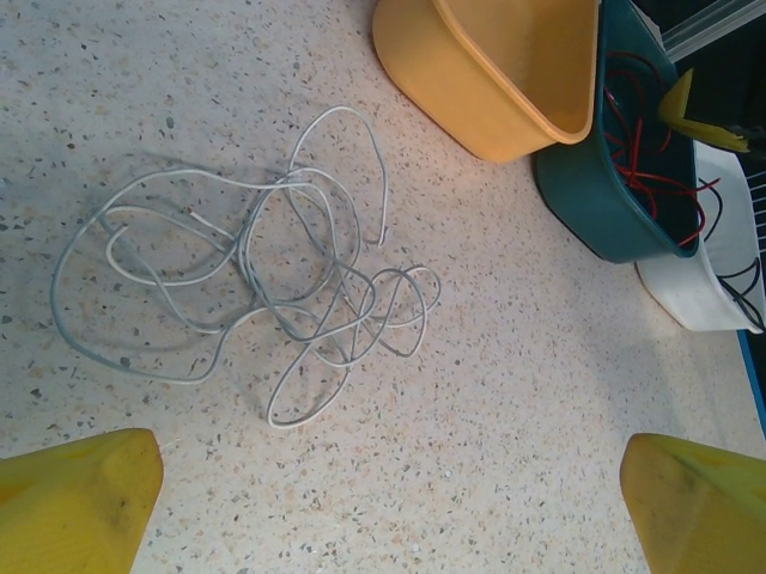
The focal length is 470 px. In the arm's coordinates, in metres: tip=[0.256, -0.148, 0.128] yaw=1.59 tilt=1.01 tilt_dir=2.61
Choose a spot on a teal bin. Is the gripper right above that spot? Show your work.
Teal bin: pixel (583, 190)
Going straight down, the gripper lands at: (199, 450)
Error right in the image ≈ 0.244 m
Error up in the image ≈ 0.183 m
Image right, in the arm's axes = (cos(yaw), sin(yaw)) = (cos(1.59), sin(1.59)) = (-0.019, 1.000)
Image up, in the arm's axes = (-sin(yaw), cos(yaw)) = (-1.000, -0.019)
Move = error right * image right + error up * image up = 0.244 * (-0.019, 1.000) + 0.183 * (-1.000, -0.019) = (-0.188, 0.241) m
Goal = tip + move = (0.256, -0.148) + (-0.188, 0.241) = (0.068, 0.093) m
Length of the move = sqrt((-0.188)^2 + 0.241^2) = 0.306 m
Lined up (within 0.02 m)? 0.306 >= 0.02, so no
